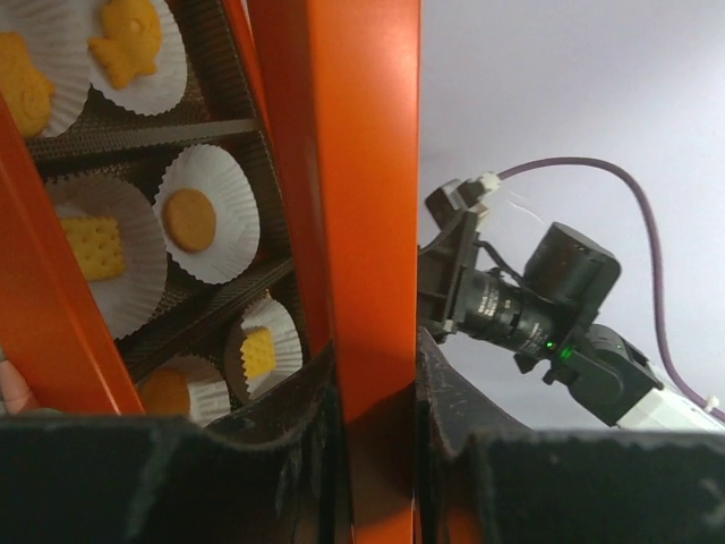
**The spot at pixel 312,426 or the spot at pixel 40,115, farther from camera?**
spot at pixel 40,115

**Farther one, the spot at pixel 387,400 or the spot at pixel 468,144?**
spot at pixel 468,144

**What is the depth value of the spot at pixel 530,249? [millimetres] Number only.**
682

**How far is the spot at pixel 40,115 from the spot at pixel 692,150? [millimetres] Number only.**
662

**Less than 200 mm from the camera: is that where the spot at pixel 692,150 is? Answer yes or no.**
No

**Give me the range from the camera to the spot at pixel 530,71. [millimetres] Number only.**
614

